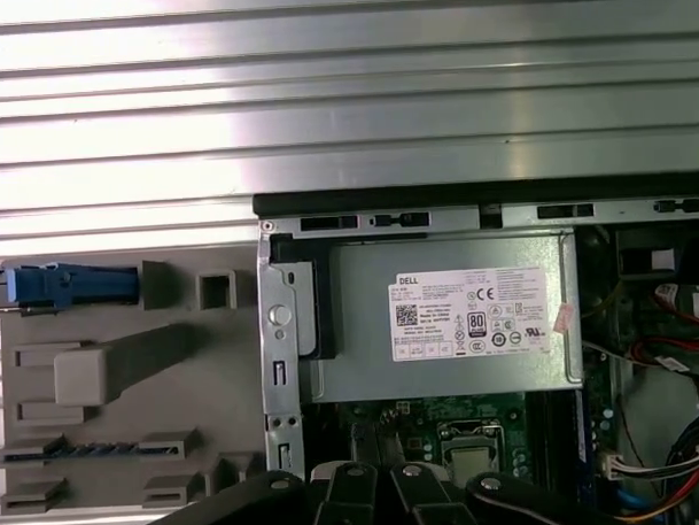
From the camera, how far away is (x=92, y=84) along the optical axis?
0.38 meters

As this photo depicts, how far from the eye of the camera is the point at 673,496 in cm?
31.1

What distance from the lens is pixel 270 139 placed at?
38.3cm

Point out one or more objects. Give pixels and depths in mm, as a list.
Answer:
- blue carrier (67, 285): 254 mm

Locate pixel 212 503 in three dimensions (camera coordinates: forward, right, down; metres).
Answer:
(0.095, -0.029, 0.051)

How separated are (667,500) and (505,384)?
0.661ft

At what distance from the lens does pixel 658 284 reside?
1.028ft

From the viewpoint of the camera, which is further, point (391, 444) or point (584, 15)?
point (584, 15)

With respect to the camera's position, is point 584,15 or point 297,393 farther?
point 584,15

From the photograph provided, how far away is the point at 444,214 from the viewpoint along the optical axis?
8.36 inches

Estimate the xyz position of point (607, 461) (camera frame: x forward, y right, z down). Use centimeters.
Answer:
(33.7, 19.4, 14.9)

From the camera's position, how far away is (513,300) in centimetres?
22.1

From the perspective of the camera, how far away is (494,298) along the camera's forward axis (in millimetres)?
221

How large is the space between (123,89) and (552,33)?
1.212 ft

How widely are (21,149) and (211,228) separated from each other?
0.586 feet

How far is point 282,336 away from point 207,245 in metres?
0.20

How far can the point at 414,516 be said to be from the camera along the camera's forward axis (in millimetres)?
91
